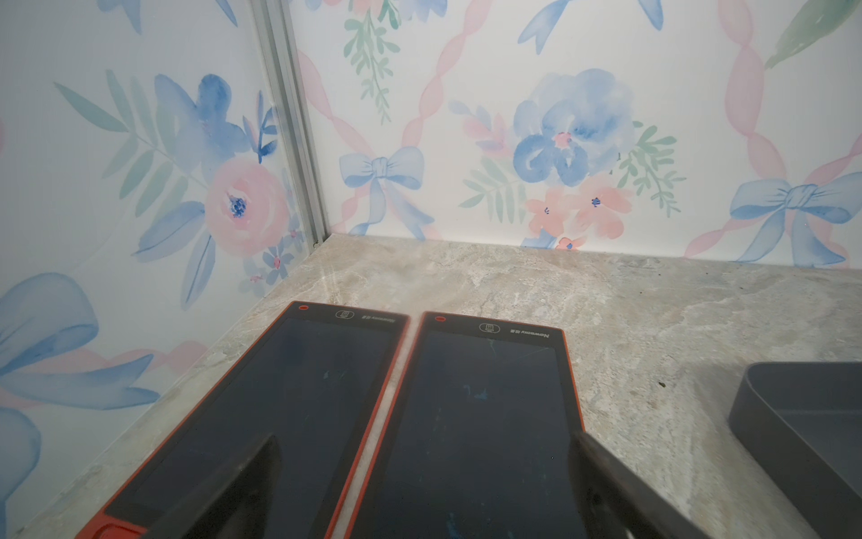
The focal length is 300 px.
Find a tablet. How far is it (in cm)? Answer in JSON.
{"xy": [468, 474], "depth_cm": 19.5}
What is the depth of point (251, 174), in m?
0.410
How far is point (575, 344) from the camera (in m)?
0.290
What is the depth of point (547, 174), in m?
0.441
